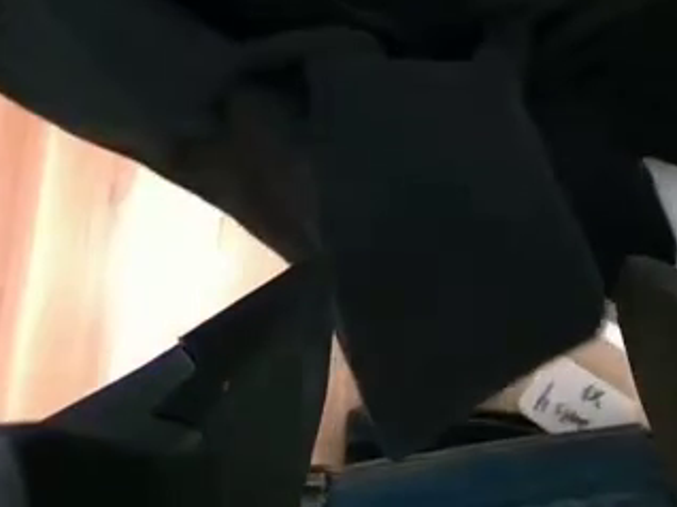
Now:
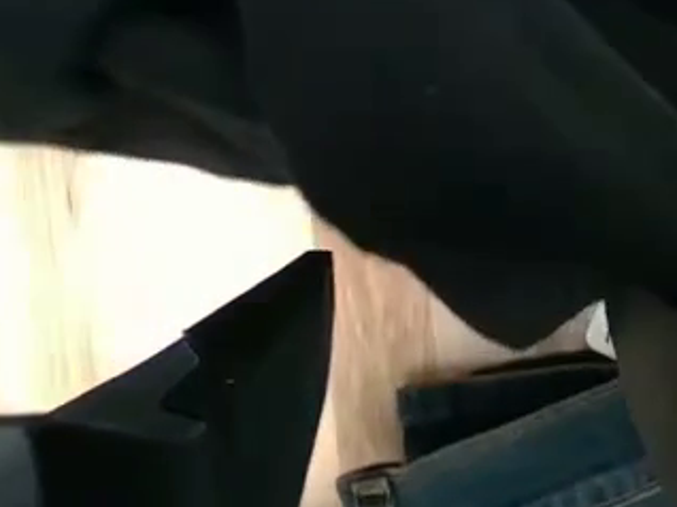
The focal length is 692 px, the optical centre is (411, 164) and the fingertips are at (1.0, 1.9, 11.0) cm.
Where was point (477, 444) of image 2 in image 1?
[407, 462]
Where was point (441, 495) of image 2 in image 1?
[365, 497]
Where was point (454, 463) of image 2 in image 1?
[382, 473]
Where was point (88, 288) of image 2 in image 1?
[109, 272]
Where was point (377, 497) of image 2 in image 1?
[314, 488]
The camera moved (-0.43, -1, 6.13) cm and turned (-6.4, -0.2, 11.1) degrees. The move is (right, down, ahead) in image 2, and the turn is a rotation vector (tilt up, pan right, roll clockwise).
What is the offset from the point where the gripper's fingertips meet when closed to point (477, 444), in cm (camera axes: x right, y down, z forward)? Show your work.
Match in image 1: (407, 462)
Lens distortion: small
Without the rotation = (407, 462) rotated by (6.4, 0.2, -11.1) degrees = (457, 370)
Shift in y = 370 - 444 = -74 px
Pixels from centre = 370 - 164 = 206 px
Depth = (focal length * move down - pixels from centre * move ahead) / shift = (692 * (-1) - 206 * 6.13) / (-74) = (-692 - 1262.78) / (-74) = -1954.78 / (-74) = 26.4 cm
Right of the camera = (x - centre x) * depth / focal length = (477 - 411) * 26.4 / 692 = 2.5 cm
Down from the camera = (y - centre y) * depth / focal length = (444 - 164) * 26.4 / 692 = 10.7 cm
From the fingertips = (right, down, depth) - fingertips = (2.5, 10.7, 26.4) - (1.0, 1.9, 11.0) = (1.5, 8.8, 15.4) cm
Between the fingers? no
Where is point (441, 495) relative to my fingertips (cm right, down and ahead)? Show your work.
Match in image 1: (365, 497)
Lens distortion: small
Without the rotation = (365, 497) rotated by (6.4, 0.2, -11.1) degrees = (424, 409)
Shift in y = 409 - 495 = -86 px
Pixels from centre = 409 - 164 = 245 px
Depth = (focal length * move down - pixels from centre * move ahead) / shift = (692 * (-1) - 245 * 6.13) / (-86) = (-692 - 1501.85) / (-86) = -2193.85 / (-86) = 25.5 cm
Right of the camera = (x - centre x) * depth / focal length = (441 - 411) * 25.5 / 692 = 1.1 cm
Down from the camera = (y - centre y) * depth / focal length = (495 - 164) * 25.5 / 692 = 12.2 cm
From the fingertips = (right, down, depth) - fingertips = (1.1, 12.2, 25.5) - (1.0, 1.9, 11.0) = (0.1, 10.3, 14.5) cm
Between the fingers? no
